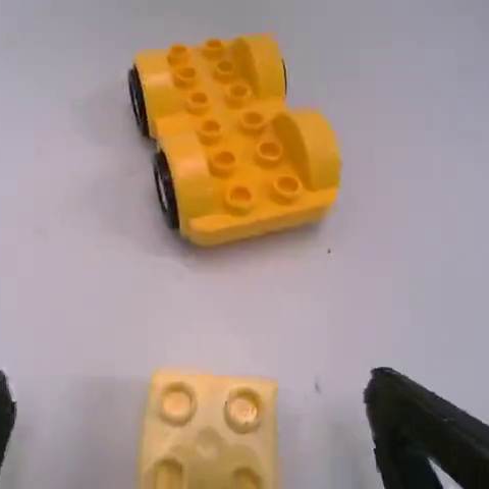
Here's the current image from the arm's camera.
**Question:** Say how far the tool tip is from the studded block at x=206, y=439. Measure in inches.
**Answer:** 0.4

